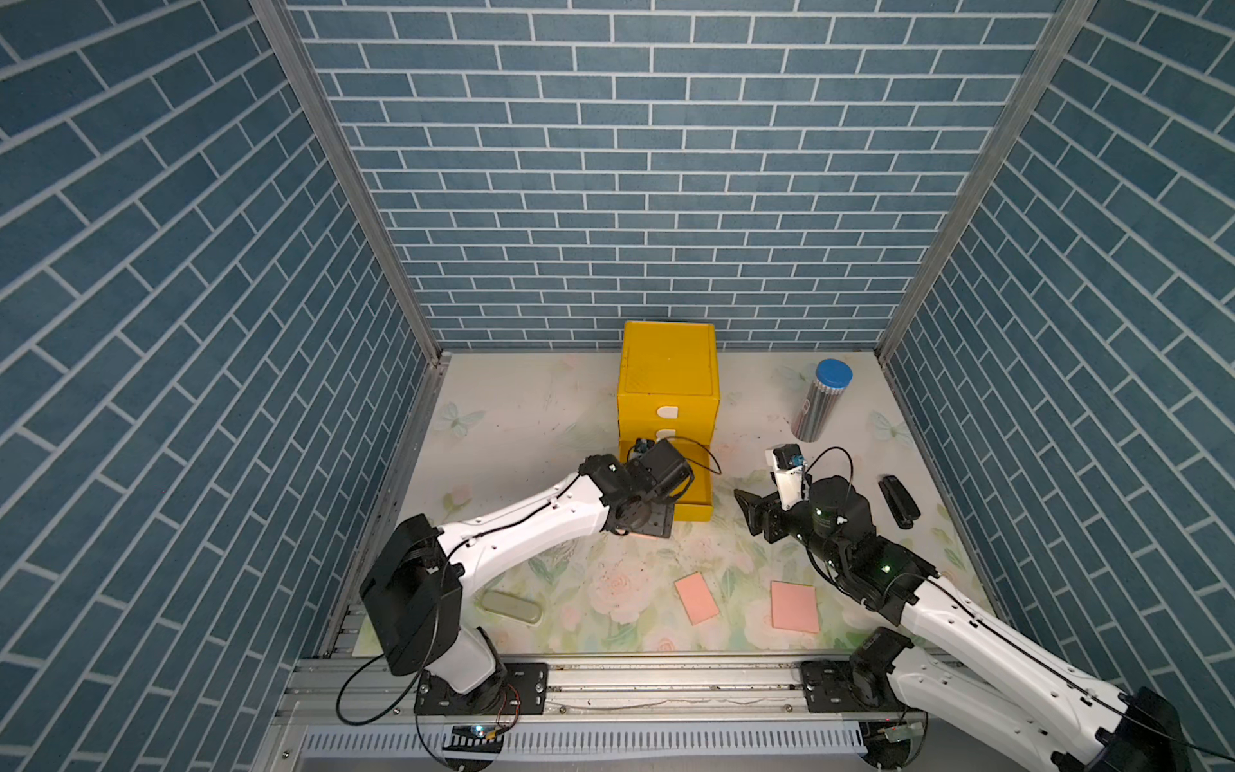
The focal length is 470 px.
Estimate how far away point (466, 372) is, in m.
1.20
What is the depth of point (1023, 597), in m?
0.83
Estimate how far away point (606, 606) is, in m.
0.84
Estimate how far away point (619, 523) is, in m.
0.59
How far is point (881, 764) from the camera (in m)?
0.69
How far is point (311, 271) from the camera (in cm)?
81.2
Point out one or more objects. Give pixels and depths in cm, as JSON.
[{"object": "yellow three-drawer cabinet", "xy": [668, 388], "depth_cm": 87.1}, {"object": "black stapler", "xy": [904, 510], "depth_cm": 92.5}, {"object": "translucent green eraser block", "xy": [499, 604], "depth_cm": 81.3}, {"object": "aluminium base rail", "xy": [312, 693], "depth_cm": 75.8}, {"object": "blue-capped striped cylinder", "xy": [816, 410], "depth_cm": 98.2}]
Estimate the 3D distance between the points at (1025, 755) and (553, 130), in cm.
108.0
